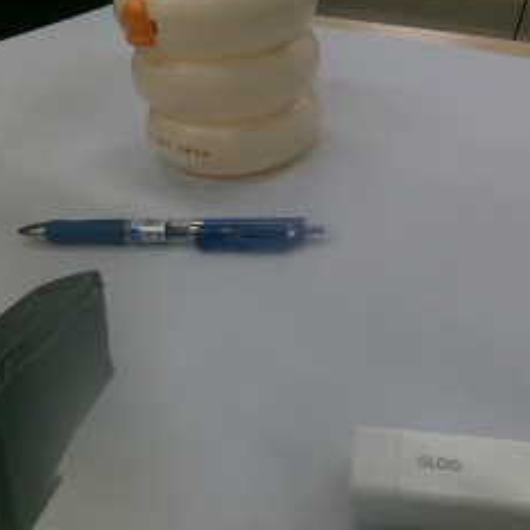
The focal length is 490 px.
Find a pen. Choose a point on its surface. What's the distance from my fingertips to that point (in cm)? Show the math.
Where the fingertips would meet: pixel (323, 286), depth ≈ 11.2 cm
Pen: pixel (266, 232), depth ≈ 21.9 cm
Ahead = object depth - fingertip depth = 21.9 - 11.2 = 10.7 cm
Right of the fingertips ≈ -1.7 cm
Down from the fingertips ≈ -1.8 cm
Total distance = √(ahead² + right² + down²) = √(10.7² + (-1.7)² + (-1.8)²) = 11.0 cm
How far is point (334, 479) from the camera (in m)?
0.140
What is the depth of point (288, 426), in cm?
15.4
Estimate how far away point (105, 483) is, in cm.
14.5
